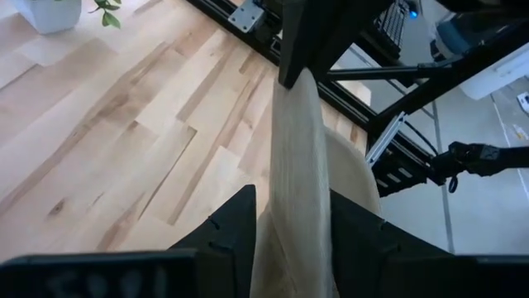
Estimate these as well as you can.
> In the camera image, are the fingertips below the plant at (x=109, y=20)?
yes
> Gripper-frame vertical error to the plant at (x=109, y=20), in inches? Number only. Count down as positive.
-4.1
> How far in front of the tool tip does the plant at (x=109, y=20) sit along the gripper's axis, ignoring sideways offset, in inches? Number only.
12.8
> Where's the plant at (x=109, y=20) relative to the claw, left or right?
left
